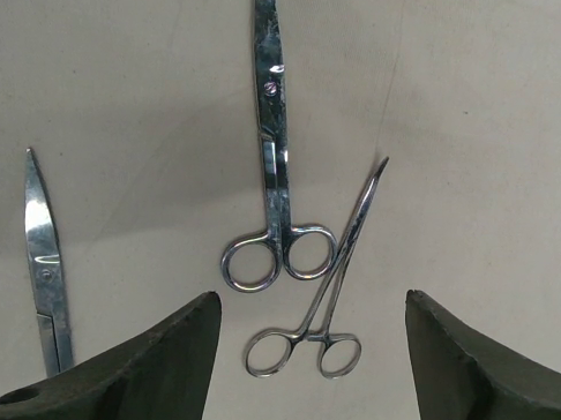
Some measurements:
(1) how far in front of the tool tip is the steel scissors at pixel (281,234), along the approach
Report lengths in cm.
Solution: 4.6
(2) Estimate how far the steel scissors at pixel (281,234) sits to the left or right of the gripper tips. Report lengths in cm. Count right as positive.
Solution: -1.7
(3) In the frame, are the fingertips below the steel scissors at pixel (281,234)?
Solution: yes
